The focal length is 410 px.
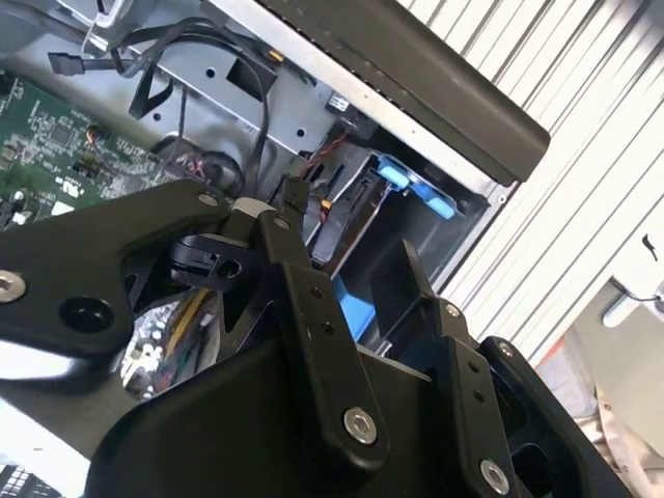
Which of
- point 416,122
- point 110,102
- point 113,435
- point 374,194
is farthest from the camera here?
point 110,102

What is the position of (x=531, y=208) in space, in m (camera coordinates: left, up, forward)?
(-0.202, 0.041, 0.412)

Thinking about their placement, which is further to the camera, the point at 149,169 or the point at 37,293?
the point at 149,169

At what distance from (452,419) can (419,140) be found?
145 millimetres

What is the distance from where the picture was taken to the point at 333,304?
0.09m

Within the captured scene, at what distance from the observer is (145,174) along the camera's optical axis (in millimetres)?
316

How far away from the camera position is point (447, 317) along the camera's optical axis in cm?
11.8

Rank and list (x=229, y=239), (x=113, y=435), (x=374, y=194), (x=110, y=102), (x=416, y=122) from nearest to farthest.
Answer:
(x=113, y=435)
(x=229, y=239)
(x=416, y=122)
(x=374, y=194)
(x=110, y=102)

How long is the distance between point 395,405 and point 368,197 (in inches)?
5.83

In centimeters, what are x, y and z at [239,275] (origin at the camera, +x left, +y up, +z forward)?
(2.4, -0.7, 10.7)

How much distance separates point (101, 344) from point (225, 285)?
47mm

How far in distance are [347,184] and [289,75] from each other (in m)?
0.08

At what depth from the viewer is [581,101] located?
38.2 centimetres

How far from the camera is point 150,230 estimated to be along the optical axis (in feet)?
0.28

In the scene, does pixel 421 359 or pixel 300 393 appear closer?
pixel 300 393

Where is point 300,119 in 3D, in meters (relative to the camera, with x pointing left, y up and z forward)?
(0.019, 0.078, 0.248)

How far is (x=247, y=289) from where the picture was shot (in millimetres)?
109

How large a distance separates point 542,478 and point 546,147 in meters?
0.17

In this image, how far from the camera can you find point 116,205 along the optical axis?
87mm

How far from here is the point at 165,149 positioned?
1.049ft

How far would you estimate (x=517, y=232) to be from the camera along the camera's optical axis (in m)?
0.42

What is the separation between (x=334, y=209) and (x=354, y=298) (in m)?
0.05
